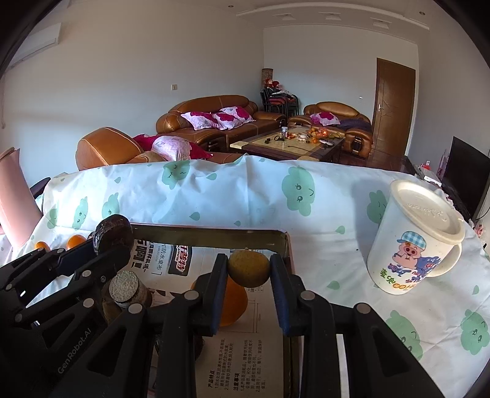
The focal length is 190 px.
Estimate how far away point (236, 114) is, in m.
2.663
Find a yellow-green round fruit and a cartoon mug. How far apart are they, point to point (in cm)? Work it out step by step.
Yellow-green round fruit: at (249, 268), depth ≈ 10.6 cm
Cartoon mug: at (404, 252), depth ≈ 11.9 cm
Difference across the image ≈ 13.6 cm
Depth difference = 11.9 − 10.6 = 1.3 cm
Distance = √(difference across the image² + depth difference²) = √(13.6² + 1.3²) = 13.7 cm
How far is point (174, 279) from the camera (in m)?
0.176
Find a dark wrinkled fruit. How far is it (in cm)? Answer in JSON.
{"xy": [114, 230], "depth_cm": 11.8}
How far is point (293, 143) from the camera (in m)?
1.632
